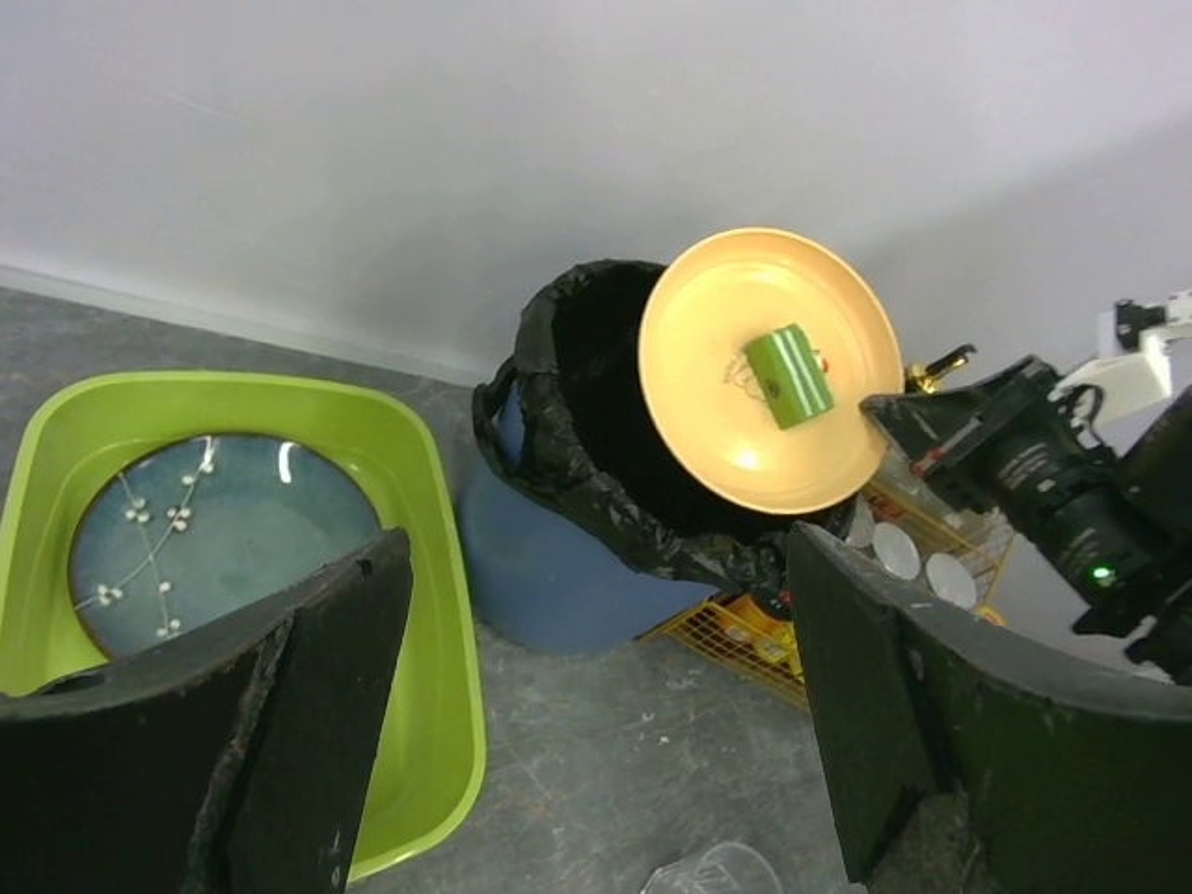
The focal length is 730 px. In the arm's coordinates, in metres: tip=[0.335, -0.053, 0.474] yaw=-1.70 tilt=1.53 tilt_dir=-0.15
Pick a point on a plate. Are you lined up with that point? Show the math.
Plate: at (742, 284)
Where the gripper would land if lowered straight down: (295, 861)
Gap right in the image ≈ 0.182 m
Gap up in the image ≈ 0.331 m
Image right, in the arm's axes = (cos(yaw), sin(yaw)) = (cos(-1.70), sin(-1.70)) = (-0.129, -0.992)
Image up, in the arm's axes = (-sin(yaw), cos(yaw)) = (0.992, -0.129)
Move = gap right * image right + gap up * image up = 0.182 * (-0.129, -0.992) + 0.331 * (0.992, -0.129) = (0.305, -0.223) m
New position = tip + move = (0.335, -0.053) + (0.305, -0.223) = (0.640, -0.276) m
Distance to move = sqrt(0.305^2 + (-0.223)^2) = 0.378 m
Lined up (within 0.02 m)? 0.378 >= 0.02, so no
